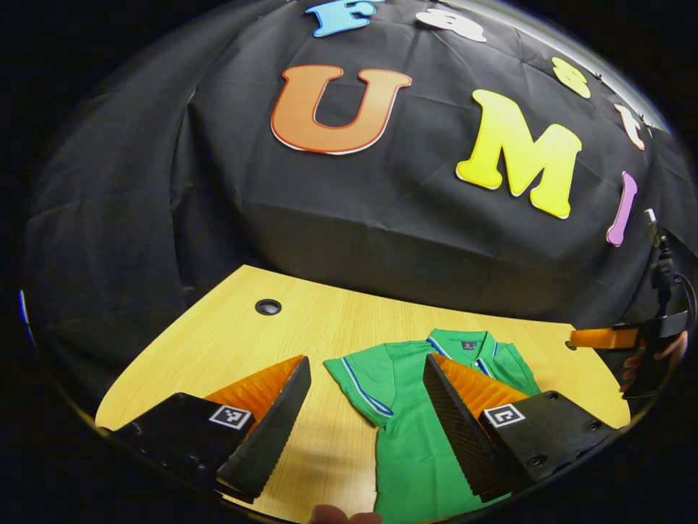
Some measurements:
1. Give me the range from the camera to the point at (517, 338).
Options: 418 mm | 284 mm
418 mm
2. Is the gap between the camera and the point at (505, 260) smaller than 760 mm?
Options: Yes | No
Yes
3. what depth is the point at (456, 334) at
Options: 422 mm | 246 mm
422 mm
4. I'd like the distance from the camera to the point at (206, 215).
Options: 505 mm | 335 mm
505 mm
5. Compute the depth of the point at (339, 168) in camera coordinates.
Options: 2031 mm | 451 mm | 213 mm | 957 mm
451 mm
6. So how far away from us is the point at (495, 231) in this picture?
Options: 208 mm | 908 mm | 435 mm
435 mm
7. How far away from the viewer does the point at (302, 168) sit?
Options: 672 mm | 457 mm | 311 mm
457 mm
